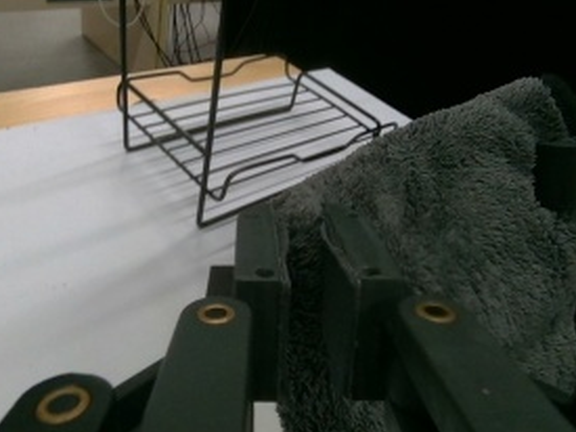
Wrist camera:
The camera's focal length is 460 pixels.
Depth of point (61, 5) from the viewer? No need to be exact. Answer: That's 130 cm.
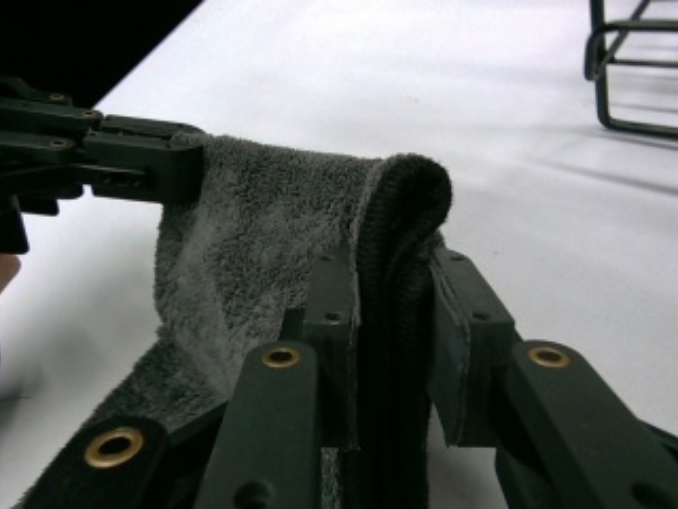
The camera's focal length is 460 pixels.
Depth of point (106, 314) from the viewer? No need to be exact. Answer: That's 27 cm.
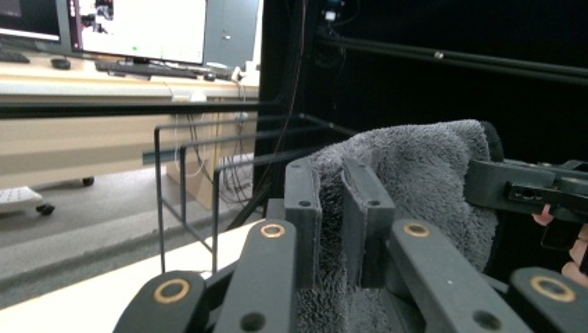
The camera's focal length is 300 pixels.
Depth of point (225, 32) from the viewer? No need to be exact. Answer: That's 453 cm.
